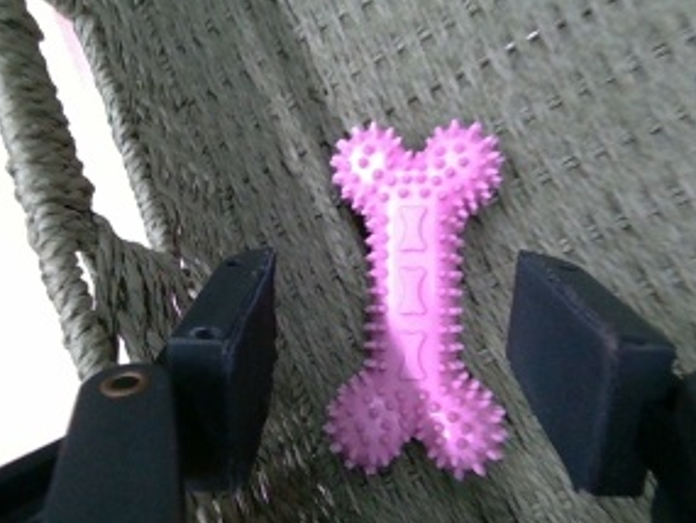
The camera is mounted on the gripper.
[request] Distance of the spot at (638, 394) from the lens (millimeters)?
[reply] Looks like 71 mm.
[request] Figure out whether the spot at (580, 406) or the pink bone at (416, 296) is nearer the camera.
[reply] The spot at (580, 406), it seems.
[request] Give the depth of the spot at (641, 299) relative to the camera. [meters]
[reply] That's 0.186 m.
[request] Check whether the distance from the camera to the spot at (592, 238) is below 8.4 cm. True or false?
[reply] False.
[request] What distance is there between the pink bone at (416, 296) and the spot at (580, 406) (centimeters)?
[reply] Straight line: 9.4 cm.
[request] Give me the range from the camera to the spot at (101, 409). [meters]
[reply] Looks like 0.063 m.
